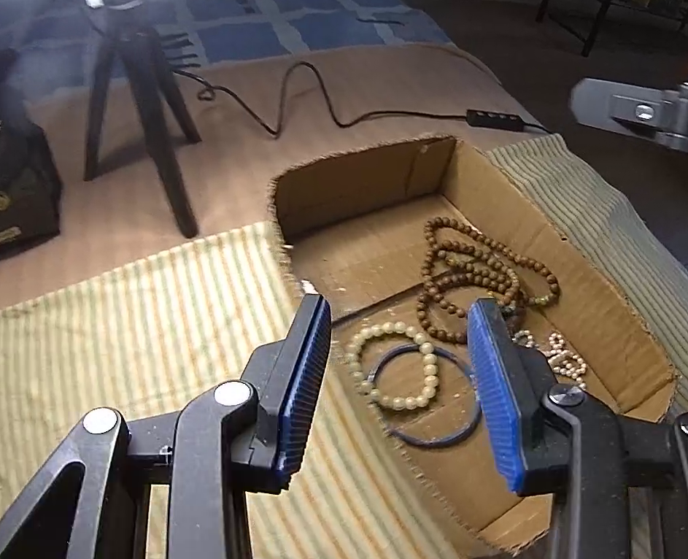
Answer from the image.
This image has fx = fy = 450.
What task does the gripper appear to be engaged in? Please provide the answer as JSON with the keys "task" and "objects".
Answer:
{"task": "handling or sorting beaded jewellery in an open container", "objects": ["beaded bracelet", "blue ring-shaped band", "brown bead strand"]}
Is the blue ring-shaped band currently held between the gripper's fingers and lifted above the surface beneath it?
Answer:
No, the blue band is resting on the surface beneath it.
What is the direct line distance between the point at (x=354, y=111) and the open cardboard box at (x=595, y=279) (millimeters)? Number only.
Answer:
304
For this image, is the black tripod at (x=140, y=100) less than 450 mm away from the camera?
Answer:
yes
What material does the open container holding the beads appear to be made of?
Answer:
The container appears to be made of brown corrugated cardboard.
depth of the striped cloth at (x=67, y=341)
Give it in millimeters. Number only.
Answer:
265
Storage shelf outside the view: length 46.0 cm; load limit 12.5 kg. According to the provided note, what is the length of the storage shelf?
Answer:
46.0 cm
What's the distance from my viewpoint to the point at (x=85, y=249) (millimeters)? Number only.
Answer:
314
